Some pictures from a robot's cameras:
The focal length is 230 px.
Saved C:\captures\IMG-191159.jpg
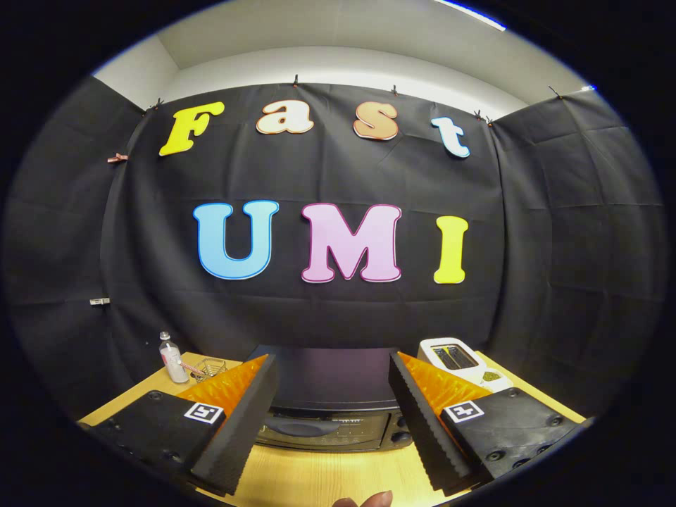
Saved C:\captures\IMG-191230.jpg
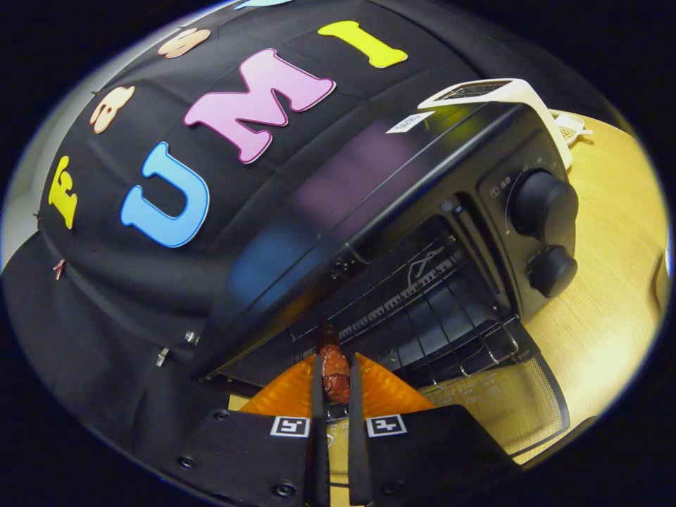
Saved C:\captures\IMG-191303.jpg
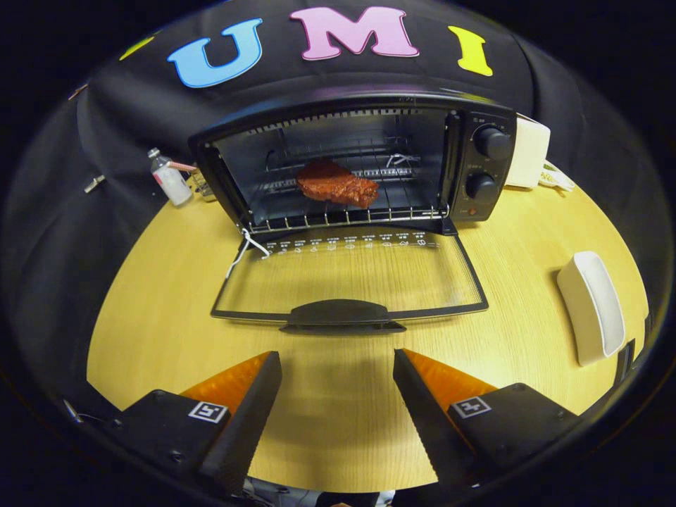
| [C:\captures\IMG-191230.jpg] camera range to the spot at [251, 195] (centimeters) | 56.9 |
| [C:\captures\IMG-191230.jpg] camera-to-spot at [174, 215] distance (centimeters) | 55.3 |
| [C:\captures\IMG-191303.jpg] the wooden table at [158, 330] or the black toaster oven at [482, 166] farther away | wooden table |
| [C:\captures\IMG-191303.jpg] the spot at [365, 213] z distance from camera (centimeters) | 25.4 |
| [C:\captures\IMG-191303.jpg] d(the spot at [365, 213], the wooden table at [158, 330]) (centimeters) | 36.1 |
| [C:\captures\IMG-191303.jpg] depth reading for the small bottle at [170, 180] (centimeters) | 39.1 |
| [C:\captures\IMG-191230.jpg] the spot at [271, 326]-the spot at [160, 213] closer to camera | spot at [271, 326] |
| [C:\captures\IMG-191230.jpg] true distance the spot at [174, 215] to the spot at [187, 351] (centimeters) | 59.1 |
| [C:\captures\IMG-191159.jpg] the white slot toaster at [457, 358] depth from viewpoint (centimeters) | 42.3 |
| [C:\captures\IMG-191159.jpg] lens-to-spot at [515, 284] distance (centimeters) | 82.9 |
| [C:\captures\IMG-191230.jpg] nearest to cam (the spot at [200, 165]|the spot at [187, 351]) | spot at [200, 165] |
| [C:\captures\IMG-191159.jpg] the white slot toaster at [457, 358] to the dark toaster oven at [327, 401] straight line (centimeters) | 33.4 |
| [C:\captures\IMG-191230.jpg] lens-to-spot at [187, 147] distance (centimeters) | 47.1 |
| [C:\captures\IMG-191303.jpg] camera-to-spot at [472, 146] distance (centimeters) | 17.0 |
